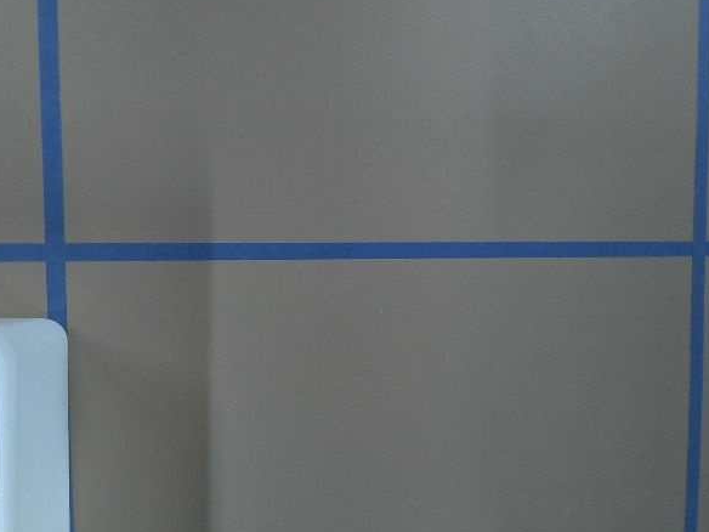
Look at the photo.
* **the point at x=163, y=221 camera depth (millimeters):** 319
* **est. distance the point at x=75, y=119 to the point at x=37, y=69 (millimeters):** 32
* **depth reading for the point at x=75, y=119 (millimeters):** 309
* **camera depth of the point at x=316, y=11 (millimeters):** 330
